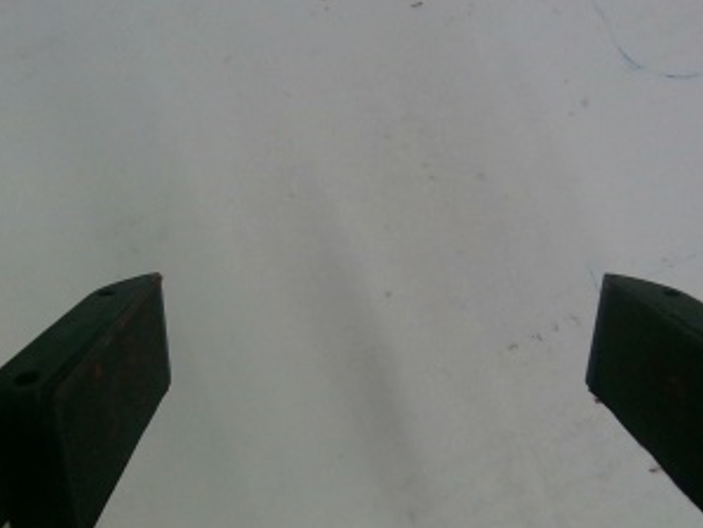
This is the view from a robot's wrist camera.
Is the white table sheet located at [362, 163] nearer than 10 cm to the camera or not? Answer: No.
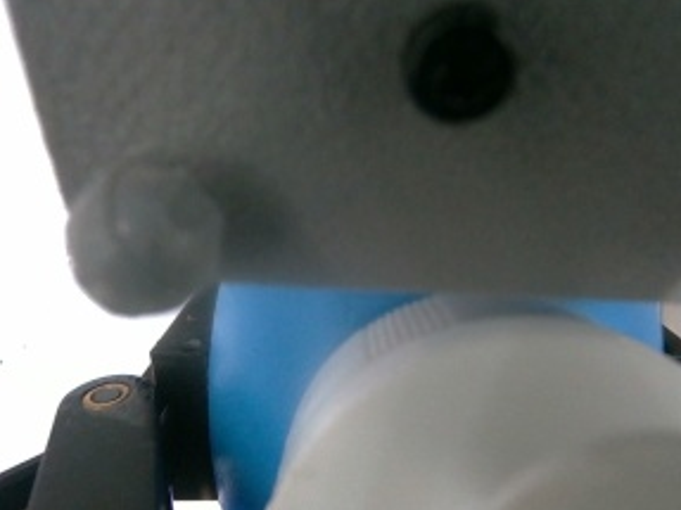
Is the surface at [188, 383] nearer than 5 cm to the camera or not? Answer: No.
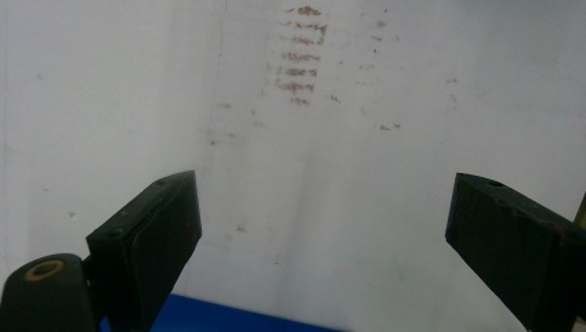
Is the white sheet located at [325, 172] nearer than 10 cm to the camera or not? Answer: No.
